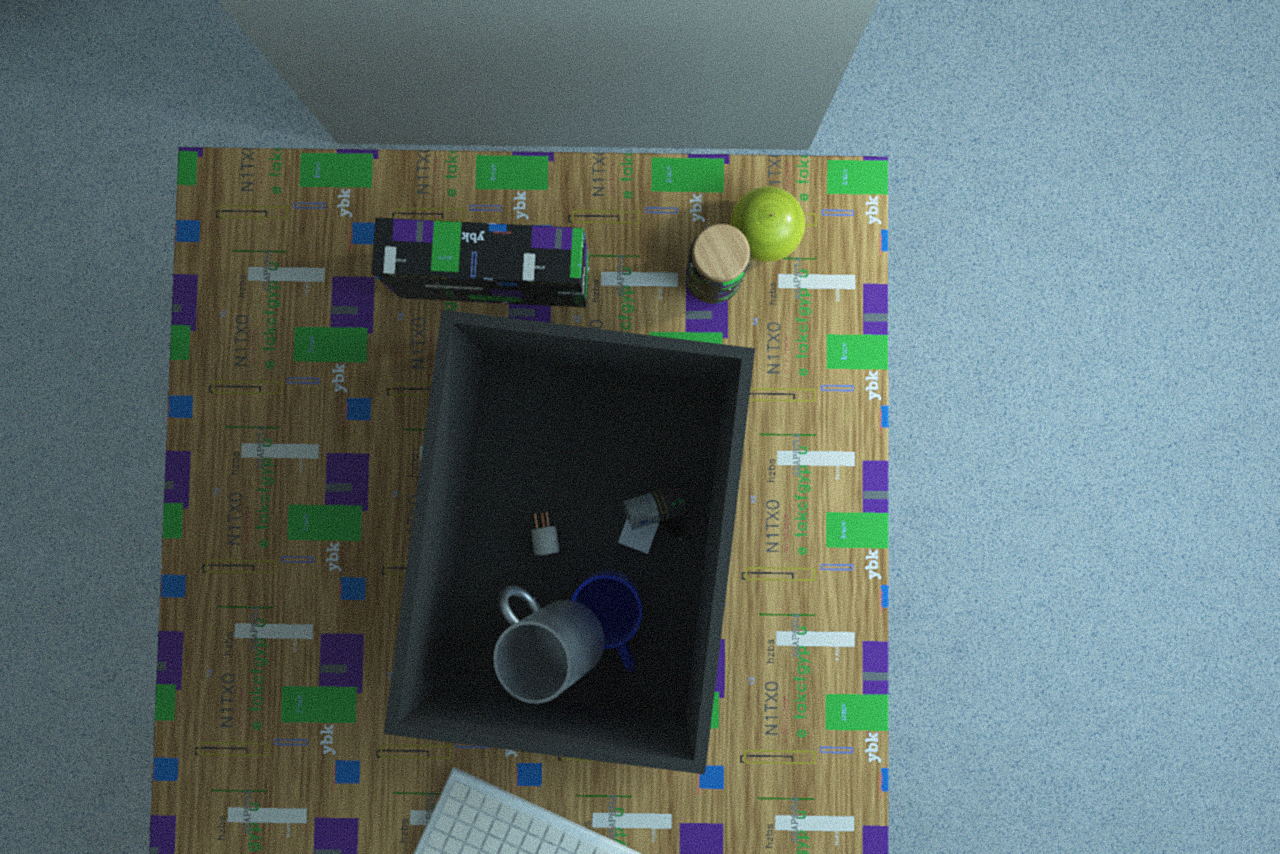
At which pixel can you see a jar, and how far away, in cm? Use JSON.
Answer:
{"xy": [717, 263], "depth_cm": 120.8}

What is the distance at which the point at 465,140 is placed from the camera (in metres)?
2.062

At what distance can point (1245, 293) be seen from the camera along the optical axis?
2.071 m

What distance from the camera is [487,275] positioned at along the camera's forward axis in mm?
1196

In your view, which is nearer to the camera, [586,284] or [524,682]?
[524,682]

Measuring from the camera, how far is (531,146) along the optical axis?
6.857 ft

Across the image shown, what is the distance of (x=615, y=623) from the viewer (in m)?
1.308

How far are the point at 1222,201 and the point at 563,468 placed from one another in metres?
1.422

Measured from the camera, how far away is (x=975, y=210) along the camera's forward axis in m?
2.081

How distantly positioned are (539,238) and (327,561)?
441 mm

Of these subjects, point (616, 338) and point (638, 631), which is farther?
point (638, 631)

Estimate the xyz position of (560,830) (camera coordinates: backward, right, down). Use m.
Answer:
(-1.283, -0.087, 0.440)

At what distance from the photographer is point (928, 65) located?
2099mm

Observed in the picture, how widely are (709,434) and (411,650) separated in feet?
1.363

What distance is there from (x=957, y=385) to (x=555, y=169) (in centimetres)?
98.9

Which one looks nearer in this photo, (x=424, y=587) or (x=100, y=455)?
(x=424, y=587)

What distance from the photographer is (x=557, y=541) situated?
4.266ft

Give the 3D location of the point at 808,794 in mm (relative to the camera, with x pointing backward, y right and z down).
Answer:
(-1302, 186, 407)
